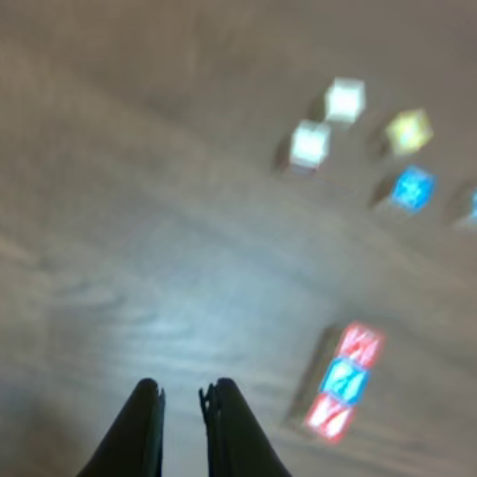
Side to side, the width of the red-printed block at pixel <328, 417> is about 3.2 centimetres.
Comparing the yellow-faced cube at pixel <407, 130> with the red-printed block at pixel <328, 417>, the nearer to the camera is the red-printed block.
